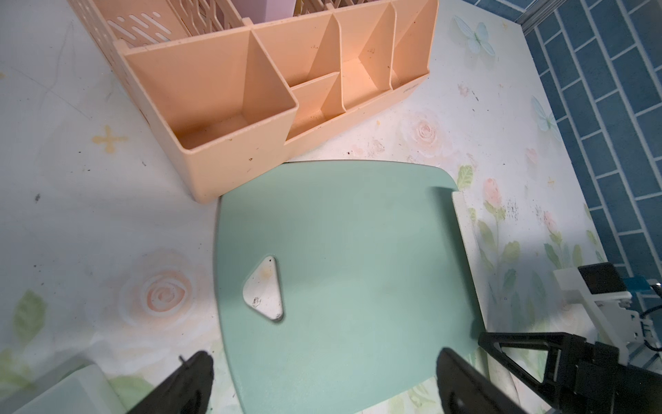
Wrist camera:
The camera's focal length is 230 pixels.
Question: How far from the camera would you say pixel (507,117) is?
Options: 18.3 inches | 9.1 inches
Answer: 18.3 inches

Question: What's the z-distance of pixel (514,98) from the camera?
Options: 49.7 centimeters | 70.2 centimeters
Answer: 49.7 centimeters

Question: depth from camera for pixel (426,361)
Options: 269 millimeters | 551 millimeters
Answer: 269 millimeters

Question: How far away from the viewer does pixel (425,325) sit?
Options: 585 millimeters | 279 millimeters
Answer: 279 millimeters

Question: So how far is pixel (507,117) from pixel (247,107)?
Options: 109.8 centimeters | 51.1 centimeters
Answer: 51.1 centimeters

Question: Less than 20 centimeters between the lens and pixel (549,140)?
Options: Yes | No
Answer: No

